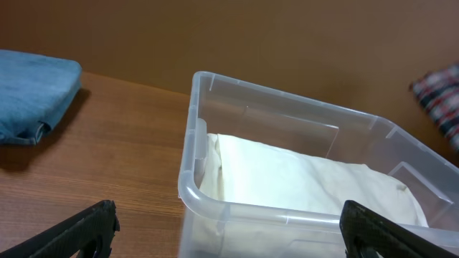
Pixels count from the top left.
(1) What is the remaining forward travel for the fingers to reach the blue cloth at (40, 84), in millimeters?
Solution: around 289 mm
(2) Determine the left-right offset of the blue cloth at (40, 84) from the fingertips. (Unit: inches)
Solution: left: 12 in
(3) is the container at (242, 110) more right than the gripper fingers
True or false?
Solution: true
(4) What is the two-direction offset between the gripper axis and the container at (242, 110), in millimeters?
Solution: right: 20 mm / down: 75 mm
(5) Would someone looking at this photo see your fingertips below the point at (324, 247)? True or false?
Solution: false
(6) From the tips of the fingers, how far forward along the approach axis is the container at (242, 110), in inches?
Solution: around 12 in
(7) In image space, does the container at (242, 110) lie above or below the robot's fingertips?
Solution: above
